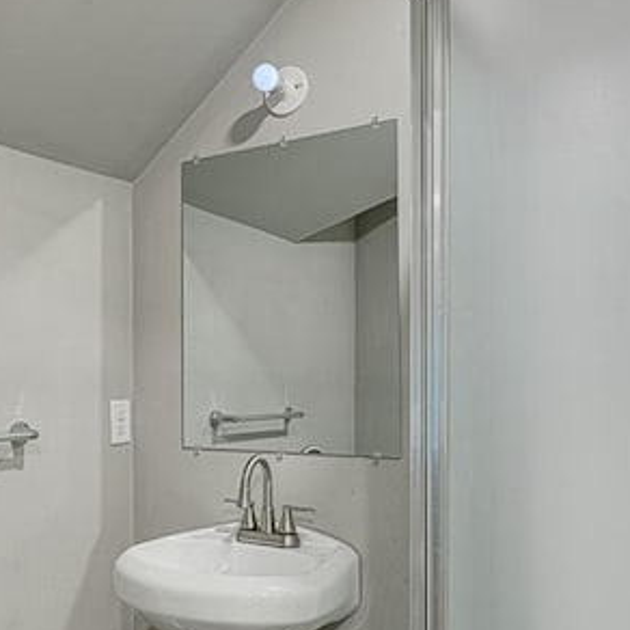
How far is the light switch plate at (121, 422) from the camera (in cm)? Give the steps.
Opposite edges: (120, 399), (120, 445)
Physical span ≈ 13.4 cm
Span in pixels = 445 − 399 = 46 px
Focal length ≈ 780 px
Depth = focal length × physical span / span in pixels = 780 × 13.4 / 46 = 227.2 cm
